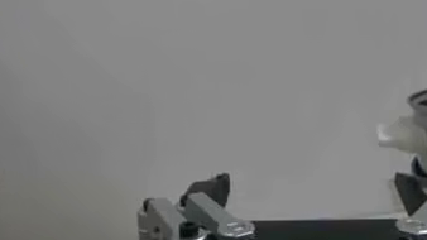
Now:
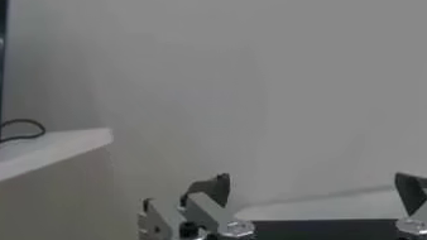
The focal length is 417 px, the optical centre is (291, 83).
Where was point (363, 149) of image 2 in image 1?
[265, 186]
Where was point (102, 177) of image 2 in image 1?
out of view
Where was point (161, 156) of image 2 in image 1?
[49, 190]
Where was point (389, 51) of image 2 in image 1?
[294, 91]
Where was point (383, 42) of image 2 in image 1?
[289, 83]
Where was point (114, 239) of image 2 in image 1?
out of view
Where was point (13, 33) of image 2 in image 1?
out of view
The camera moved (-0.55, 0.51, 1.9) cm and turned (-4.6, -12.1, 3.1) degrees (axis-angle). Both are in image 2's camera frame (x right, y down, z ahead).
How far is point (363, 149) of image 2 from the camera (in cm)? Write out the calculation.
Match in image 1: (265, 186)
Lens distortion: small
Without the rotation = (265, 186) rotated by (4.6, 12.1, -3.1) degrees = (358, 151)
Disparity in x = 358 − 363 = -5 px, too small to triangulate
Estimated depth ≈ 68.9 cm
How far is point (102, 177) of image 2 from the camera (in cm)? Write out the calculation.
Match in image 1: out of view, so can't triangulate
Estimated depth ≈ 80.8 cm
